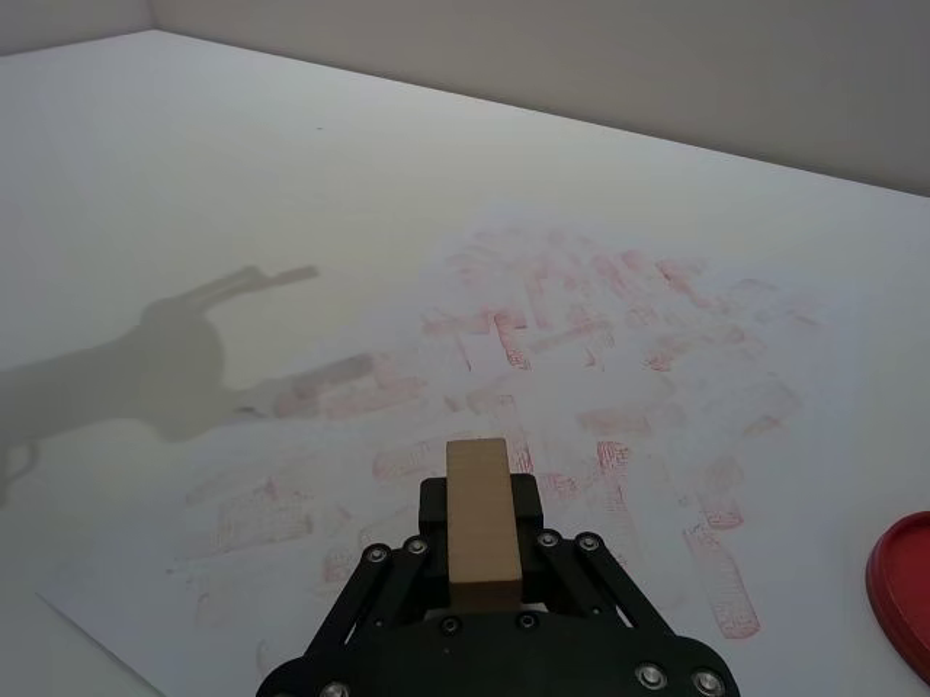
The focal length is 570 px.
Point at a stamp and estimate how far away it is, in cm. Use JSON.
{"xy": [480, 523], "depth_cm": 14.7}
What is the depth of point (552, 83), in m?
0.471
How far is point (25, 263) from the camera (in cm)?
30.0
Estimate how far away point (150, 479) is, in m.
0.194
